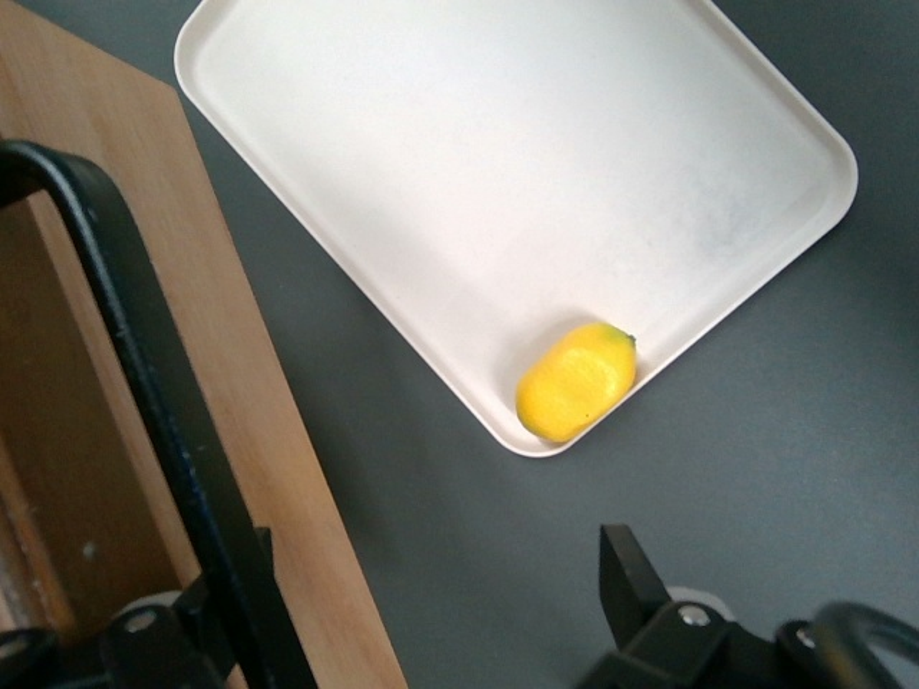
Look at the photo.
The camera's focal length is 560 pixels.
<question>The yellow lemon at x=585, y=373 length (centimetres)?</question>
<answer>around 8.0 centimetres</answer>
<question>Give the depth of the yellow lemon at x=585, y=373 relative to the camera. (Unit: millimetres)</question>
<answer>around 315 millimetres</answer>
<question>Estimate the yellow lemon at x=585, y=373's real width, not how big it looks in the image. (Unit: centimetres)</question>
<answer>around 4.7 centimetres</answer>
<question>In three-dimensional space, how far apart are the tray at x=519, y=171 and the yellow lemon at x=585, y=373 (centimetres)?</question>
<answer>around 13.6 centimetres</answer>
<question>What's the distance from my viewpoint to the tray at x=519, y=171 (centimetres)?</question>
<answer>around 35.1 centimetres</answer>
